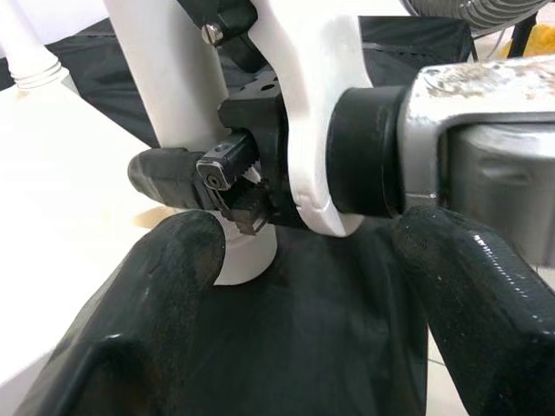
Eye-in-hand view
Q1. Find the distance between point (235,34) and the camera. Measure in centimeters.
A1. 10.4

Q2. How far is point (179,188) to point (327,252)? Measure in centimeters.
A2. 10.7

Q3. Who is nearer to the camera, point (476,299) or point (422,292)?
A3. point (476,299)

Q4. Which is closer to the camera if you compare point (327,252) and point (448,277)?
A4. point (448,277)

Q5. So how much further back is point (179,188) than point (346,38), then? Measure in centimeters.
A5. 3.7

